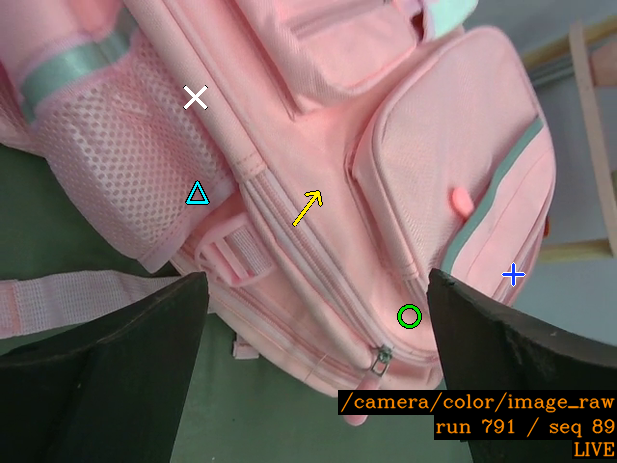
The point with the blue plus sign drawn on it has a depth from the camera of 25.1 cm.
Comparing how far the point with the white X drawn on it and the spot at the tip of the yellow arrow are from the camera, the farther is the spot at the tip of the yellow arrow.
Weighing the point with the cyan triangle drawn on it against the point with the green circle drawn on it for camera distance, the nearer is the point with the cyan triangle drawn on it.
